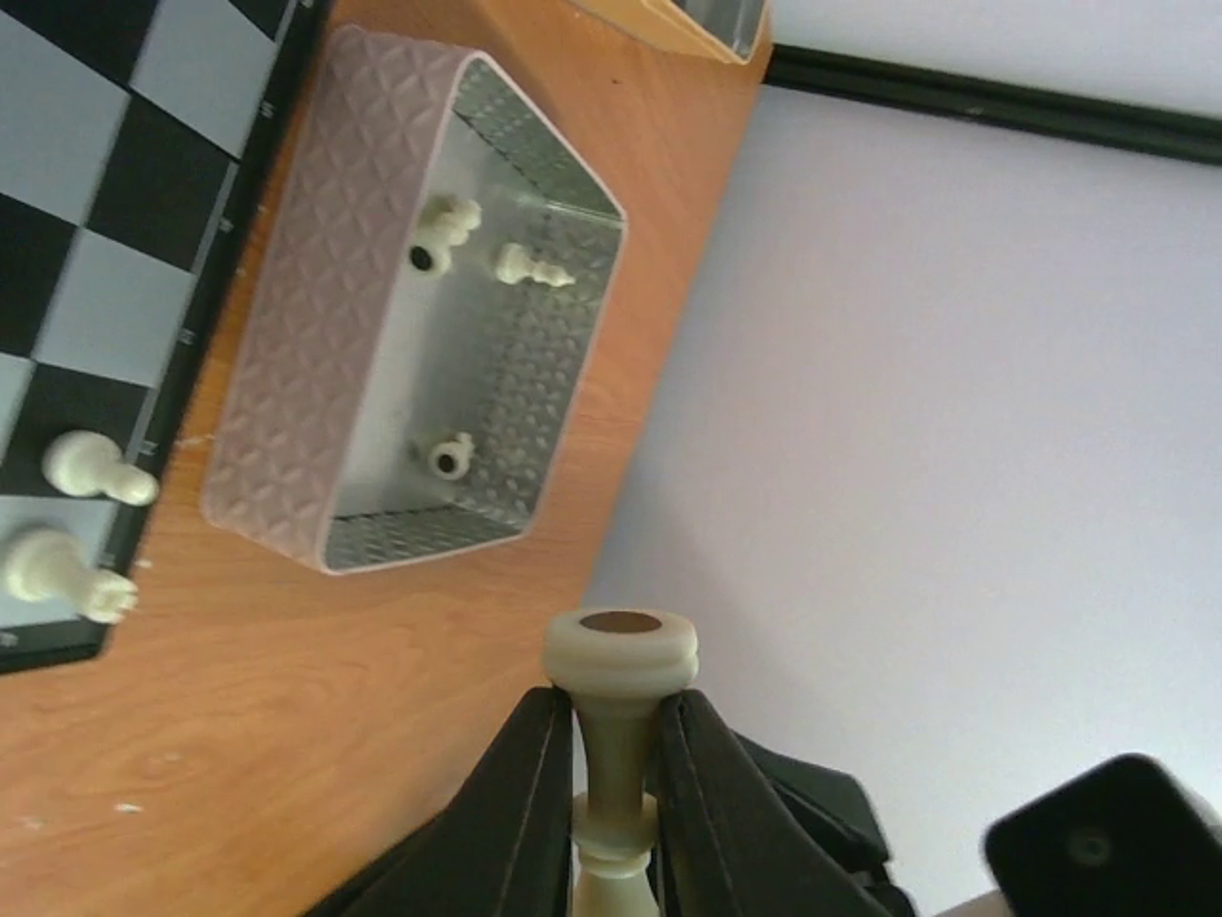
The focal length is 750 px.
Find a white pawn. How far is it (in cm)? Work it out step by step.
Position in the image: (83, 463)
Opposite edges: (45, 458), (149, 474)
Apparent size = sqrt((149 - 45)^2 + (474 - 458)^2) = 105 px
Physical size: about 2.4 cm
Distance from the camera = focal length * physical size / apparent size = 750 * 2.4 / 105 = 17.1 cm
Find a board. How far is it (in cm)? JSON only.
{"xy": [142, 106], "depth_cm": 16.8}
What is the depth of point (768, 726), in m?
0.72
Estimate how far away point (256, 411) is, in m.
0.23
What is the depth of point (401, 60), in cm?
22.1
